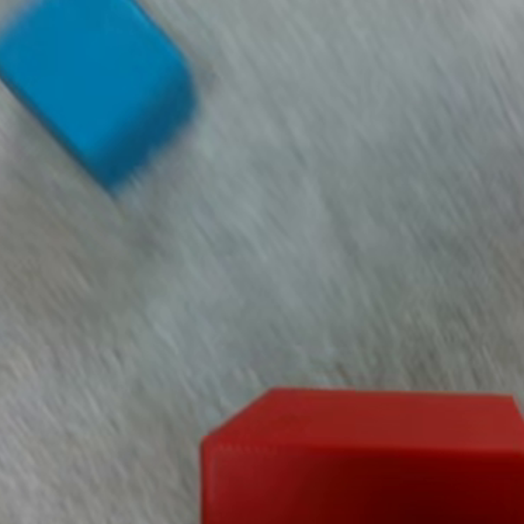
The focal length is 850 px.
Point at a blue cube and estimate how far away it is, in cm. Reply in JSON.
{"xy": [83, 56], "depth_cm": 21.6}
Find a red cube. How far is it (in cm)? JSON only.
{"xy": [371, 520], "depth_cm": 9.7}
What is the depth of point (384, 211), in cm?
24.7
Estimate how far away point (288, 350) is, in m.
0.247
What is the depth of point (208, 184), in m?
0.244
